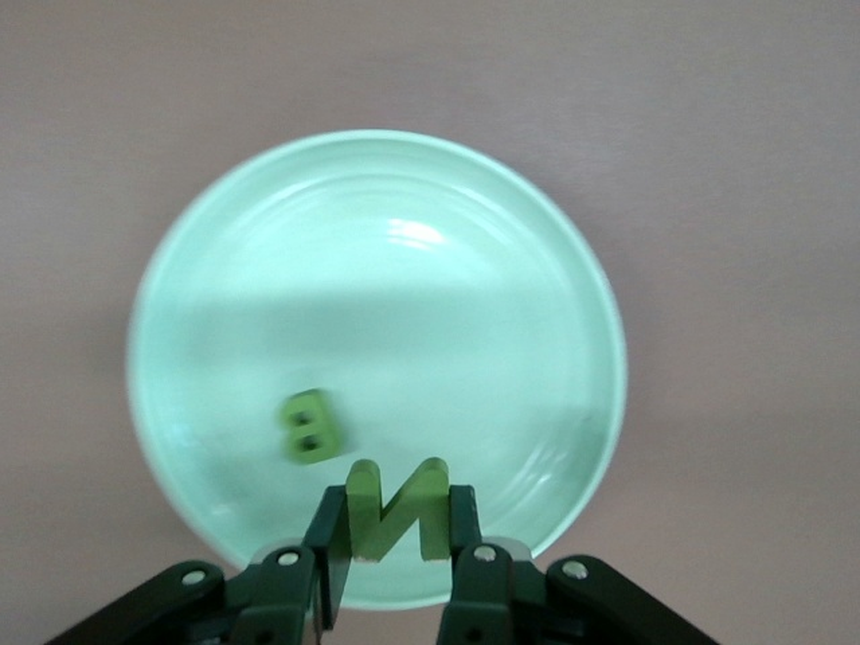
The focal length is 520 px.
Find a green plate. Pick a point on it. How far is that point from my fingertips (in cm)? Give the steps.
Where the fingertips would meet: at (398, 513), depth ~ 16.4 cm
Green plate: at (386, 269), depth ~ 22.0 cm
Forward = object depth - fingertip depth = 22.0 - 16.4 = 5.6 cm
Right of the fingertips ~ -0.9 cm
Down from the fingertips ~ -8.3 cm
Distance = sqrt(forward**2 + right**2 + down**2) = sqrt(5.6**2 + (-0.9)**2 + (-8.3)**2) = 10.1 cm
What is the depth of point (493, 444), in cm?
22.9
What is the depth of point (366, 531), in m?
0.151
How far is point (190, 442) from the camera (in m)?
0.225
